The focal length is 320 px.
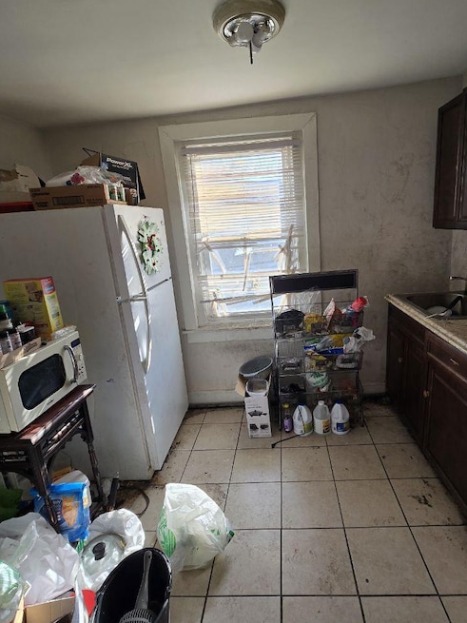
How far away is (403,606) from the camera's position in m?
1.21

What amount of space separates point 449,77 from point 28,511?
343 centimetres

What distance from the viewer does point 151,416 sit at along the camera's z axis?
1992 millimetres

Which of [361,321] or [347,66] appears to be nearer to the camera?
[347,66]

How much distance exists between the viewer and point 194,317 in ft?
8.63

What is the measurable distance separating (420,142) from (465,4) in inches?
37.7

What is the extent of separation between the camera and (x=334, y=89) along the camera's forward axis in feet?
6.57

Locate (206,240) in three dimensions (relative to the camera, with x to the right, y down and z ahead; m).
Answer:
(-0.19, -0.56, 2.49)

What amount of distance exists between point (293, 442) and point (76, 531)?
133 centimetres

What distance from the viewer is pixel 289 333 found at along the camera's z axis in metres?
2.20

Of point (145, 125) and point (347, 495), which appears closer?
point (347, 495)

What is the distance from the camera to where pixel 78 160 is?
247cm

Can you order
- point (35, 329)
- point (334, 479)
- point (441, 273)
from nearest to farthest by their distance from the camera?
point (35, 329), point (334, 479), point (441, 273)

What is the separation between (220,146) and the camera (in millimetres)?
2310

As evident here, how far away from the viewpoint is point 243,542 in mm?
1568

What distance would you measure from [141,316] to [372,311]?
1713 mm

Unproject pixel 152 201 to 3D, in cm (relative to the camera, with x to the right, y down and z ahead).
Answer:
(-60, -85, 246)

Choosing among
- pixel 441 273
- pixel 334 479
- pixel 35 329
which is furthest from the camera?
pixel 441 273

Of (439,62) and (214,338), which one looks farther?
(214,338)

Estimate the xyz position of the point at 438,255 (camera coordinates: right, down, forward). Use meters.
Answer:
(1.55, -0.42, 2.22)

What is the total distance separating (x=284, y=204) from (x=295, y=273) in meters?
0.53

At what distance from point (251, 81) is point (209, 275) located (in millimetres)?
1321

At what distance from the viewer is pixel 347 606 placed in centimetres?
124
